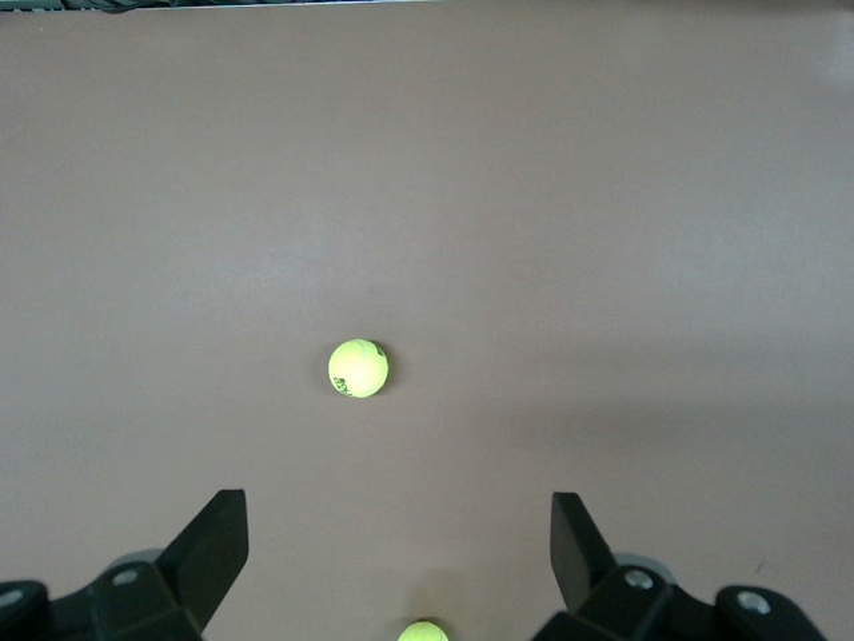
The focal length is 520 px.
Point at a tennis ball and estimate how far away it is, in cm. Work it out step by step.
Location: (356, 363)
Endpoints: (328, 368), (387, 368)
Apparent size = 387 - 328 = 59 px
Actual size ≈ 6.7 cm
Distance = focal length × actual size / apparent size = 520 × 6.7 / 59 = 59.1 cm
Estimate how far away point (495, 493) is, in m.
0.643
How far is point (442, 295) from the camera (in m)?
0.631
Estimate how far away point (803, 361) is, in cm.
61.4
